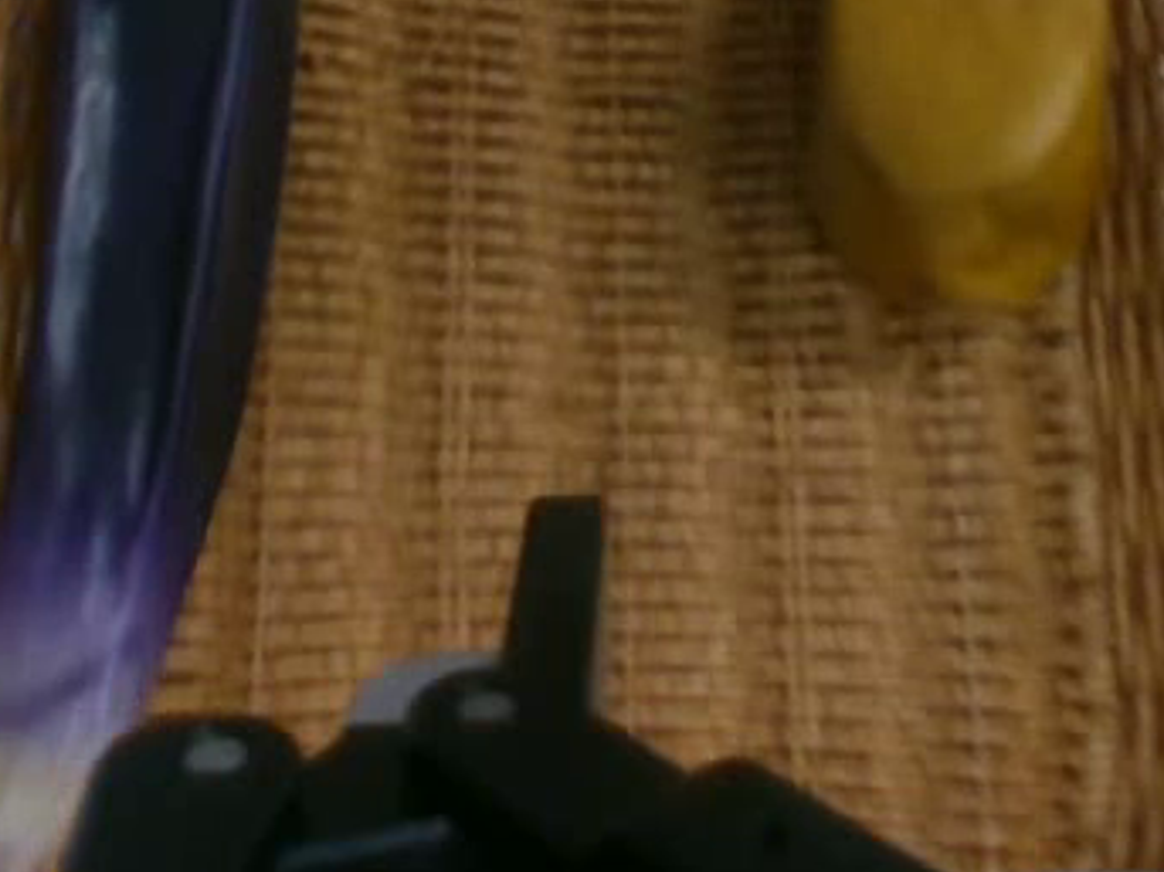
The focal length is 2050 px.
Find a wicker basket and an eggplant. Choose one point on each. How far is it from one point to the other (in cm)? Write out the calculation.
Wicker basket: at (1121, 578), depth ~ 35.1 cm
Eggplant: at (171, 79), depth ~ 34.4 cm
Offset across the image ~ 18.1 cm
Depth offset = 35.1 - 34.4 = 0.7 cm
Total distance = sqrt(offset across the image**2 + depth offset**2) = sqrt(18.1**2 + 0.7**2) = 18.1 cm
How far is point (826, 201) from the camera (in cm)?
34.3
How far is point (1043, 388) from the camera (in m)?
0.363
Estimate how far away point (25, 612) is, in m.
0.319
